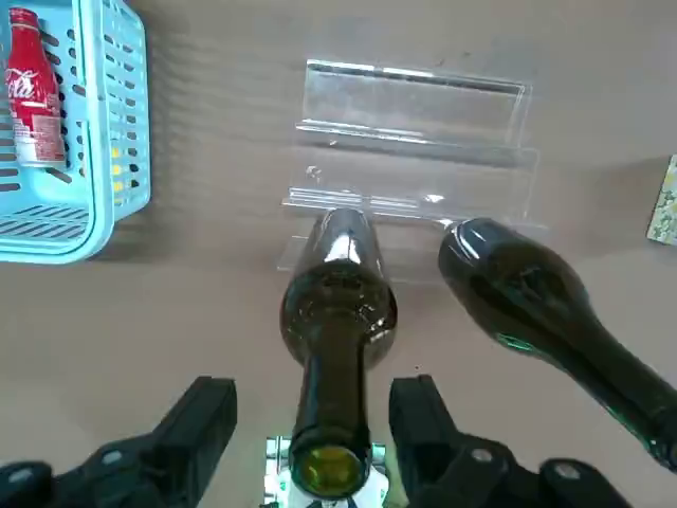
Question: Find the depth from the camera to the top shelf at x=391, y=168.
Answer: approximately 56.7 centimetres

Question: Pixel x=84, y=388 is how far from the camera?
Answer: approximately 65.5 centimetres

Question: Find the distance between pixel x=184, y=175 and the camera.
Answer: approximately 56.9 centimetres

